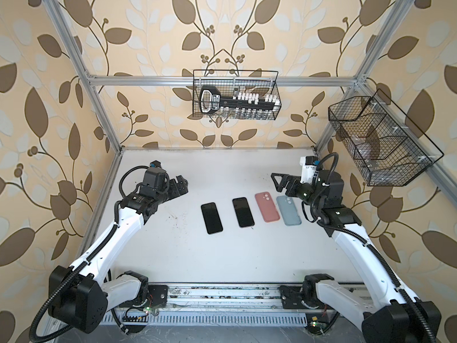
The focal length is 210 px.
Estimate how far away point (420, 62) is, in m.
0.68
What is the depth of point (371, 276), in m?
0.44
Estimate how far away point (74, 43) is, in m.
0.83
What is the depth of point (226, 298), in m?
0.77
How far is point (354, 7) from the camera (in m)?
0.74
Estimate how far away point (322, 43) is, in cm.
82.6
